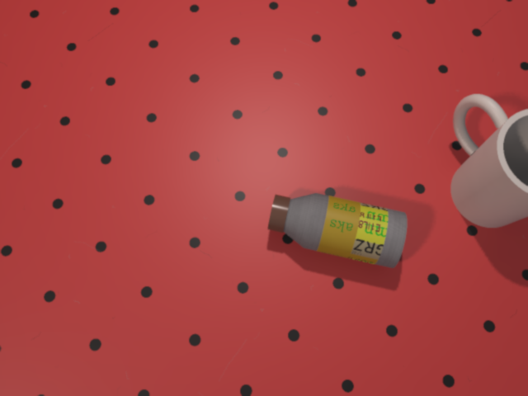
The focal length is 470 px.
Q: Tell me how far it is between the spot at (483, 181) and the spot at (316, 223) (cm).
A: 13.1
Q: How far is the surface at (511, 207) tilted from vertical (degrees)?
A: 2
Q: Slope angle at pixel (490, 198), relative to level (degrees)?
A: 88
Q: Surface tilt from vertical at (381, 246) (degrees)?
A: 56
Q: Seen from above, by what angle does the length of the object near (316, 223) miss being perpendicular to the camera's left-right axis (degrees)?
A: 78
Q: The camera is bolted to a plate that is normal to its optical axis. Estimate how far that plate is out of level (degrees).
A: 17
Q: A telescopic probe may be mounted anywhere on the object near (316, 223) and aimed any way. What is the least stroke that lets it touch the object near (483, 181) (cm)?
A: 5.6
